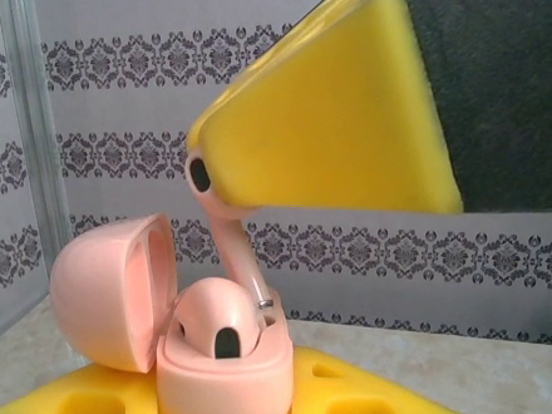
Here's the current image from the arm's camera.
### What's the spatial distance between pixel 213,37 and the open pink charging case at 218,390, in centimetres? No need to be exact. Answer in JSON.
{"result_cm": 62}

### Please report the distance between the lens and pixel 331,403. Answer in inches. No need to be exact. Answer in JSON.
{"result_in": 3}

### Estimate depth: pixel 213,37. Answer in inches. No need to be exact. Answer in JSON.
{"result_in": 25}

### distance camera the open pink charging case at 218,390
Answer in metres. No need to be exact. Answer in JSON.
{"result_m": 0.06}

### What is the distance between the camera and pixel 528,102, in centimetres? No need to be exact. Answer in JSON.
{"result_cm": 8}

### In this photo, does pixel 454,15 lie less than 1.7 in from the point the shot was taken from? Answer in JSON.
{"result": false}

